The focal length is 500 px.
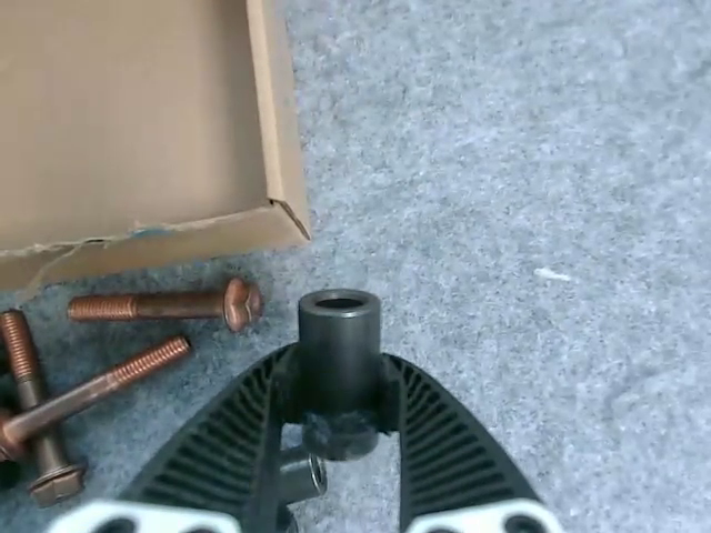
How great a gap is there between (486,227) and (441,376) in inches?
2.40

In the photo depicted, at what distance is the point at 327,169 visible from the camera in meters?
0.21

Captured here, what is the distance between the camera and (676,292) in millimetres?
189

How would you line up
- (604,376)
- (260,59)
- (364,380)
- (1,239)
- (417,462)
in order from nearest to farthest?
(417,462) → (364,380) → (260,59) → (604,376) → (1,239)

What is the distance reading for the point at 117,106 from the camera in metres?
0.22

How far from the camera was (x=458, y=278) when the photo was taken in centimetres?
19.5

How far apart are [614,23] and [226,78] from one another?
0.17 meters

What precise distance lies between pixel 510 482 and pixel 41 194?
0.704 feet

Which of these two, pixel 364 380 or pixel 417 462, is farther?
pixel 364 380

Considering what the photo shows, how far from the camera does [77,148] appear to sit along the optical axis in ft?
0.70

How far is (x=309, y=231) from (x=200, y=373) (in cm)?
6.9

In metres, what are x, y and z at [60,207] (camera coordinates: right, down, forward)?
(-0.128, -0.025, 0.209)

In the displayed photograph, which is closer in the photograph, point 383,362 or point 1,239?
point 383,362

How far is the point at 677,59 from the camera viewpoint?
205mm

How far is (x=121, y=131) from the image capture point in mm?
213

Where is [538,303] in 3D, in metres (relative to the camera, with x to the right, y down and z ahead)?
(0.065, 0.014, 0.191)

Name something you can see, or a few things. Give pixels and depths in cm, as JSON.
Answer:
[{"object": "sleeve", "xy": [339, 322], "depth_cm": 11.1}]

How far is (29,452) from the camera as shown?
185mm
